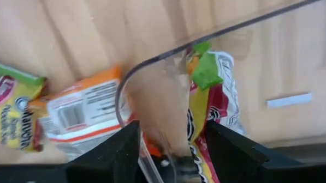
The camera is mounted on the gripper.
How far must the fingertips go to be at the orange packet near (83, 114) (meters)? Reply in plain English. The distance separating the orange packet near (83, 114) from the fingertips is 0.134 m.
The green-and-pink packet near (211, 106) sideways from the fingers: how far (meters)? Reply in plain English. Taken left-right from the claw, the green-and-pink packet near (211, 106) is located 0.021 m right.
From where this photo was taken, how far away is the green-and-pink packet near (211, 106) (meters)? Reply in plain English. Along the camera's viewing axis, the green-and-pink packet near (211, 106) is 0.104 m out.
